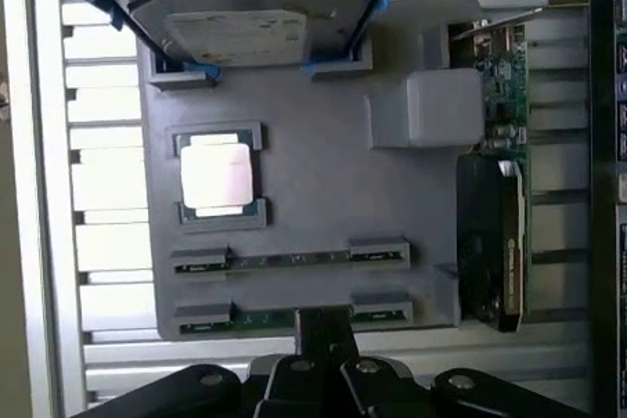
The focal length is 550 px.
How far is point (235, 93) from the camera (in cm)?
34.2
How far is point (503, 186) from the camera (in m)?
0.27
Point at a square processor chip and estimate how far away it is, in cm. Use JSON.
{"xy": [217, 176], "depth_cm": 33.0}
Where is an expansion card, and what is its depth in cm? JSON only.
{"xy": [489, 253], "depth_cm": 28.7}
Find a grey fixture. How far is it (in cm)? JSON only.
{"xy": [393, 198], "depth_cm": 34.5}
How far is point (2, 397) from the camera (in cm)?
125.9
